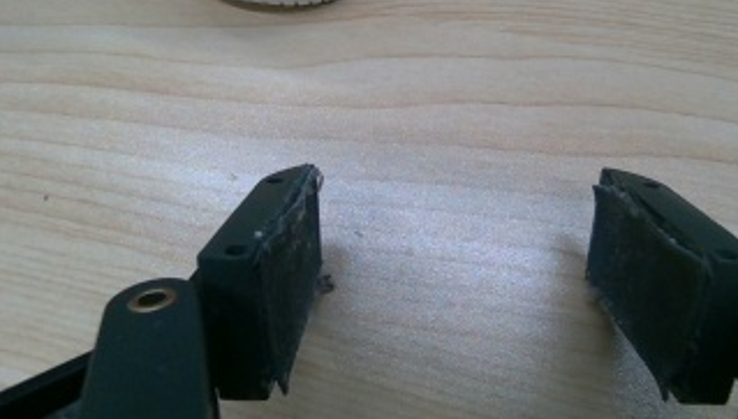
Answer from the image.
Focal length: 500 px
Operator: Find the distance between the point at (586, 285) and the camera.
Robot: The distance from the camera to the point at (586, 285) is 10.2 cm.
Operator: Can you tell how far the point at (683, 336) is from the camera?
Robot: The distance between the lens and the point at (683, 336) is 6.4 cm.
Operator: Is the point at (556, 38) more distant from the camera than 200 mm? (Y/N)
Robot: N
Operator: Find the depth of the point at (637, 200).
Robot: The point at (637, 200) sits 7.7 cm from the camera.
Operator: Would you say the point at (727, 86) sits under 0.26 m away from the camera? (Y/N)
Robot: Y
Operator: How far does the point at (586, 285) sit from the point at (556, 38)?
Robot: A string stretched from the point at (556, 38) to the point at (586, 285) would measure 7.1 cm.
